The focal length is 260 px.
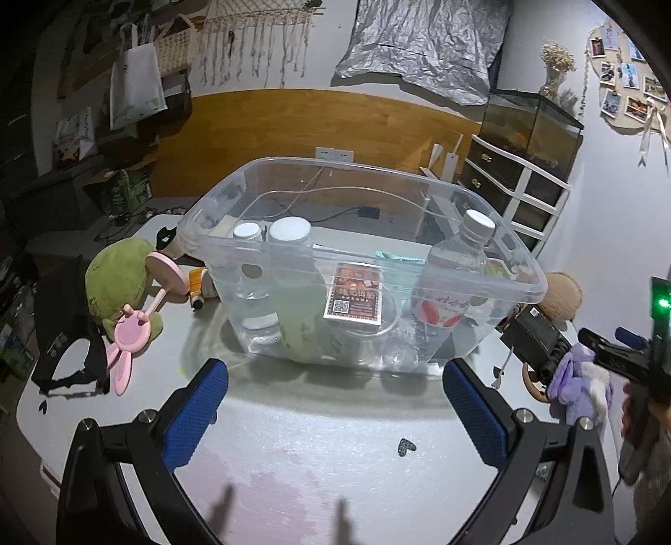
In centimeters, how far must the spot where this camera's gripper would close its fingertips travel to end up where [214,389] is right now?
6.2

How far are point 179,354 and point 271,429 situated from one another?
0.180m

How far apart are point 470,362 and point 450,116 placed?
1.011m

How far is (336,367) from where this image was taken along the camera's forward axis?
351 millimetres

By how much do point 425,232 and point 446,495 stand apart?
415 mm

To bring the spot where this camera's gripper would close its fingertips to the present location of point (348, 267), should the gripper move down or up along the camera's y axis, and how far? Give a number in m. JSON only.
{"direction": "up", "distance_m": 0.049}

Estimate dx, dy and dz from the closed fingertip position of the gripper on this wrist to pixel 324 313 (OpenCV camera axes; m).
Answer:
(-0.009, -0.008, 0.134)

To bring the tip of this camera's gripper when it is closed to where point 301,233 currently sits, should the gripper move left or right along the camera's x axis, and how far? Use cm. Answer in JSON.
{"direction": "left", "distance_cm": 2.7}

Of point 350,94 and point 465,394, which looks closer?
point 465,394

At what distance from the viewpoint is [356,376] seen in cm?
34.4

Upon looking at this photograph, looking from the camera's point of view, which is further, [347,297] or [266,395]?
[266,395]

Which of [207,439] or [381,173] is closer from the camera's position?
[207,439]

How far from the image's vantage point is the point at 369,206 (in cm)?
41.7

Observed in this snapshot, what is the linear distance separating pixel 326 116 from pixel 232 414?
109.0 centimetres

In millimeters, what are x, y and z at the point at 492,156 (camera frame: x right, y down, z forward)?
(469, -388, 583)

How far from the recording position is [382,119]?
35.43 inches

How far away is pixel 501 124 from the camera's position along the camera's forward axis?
1.746 ft

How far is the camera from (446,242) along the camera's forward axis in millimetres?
237

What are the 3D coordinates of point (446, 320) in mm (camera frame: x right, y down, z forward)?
(117, 34, 249)

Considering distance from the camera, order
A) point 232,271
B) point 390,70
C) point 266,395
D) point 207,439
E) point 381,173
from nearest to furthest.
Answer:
1. point 232,271
2. point 207,439
3. point 266,395
4. point 381,173
5. point 390,70

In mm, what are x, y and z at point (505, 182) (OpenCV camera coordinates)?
(460, -281, 535)

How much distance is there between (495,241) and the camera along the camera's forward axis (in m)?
0.305

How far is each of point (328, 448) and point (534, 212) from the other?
766 millimetres

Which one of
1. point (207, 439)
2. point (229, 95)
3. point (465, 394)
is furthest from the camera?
point (229, 95)

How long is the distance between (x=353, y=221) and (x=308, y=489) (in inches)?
16.07

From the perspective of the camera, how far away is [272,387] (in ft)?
1.043

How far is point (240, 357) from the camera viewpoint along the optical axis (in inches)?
13.52
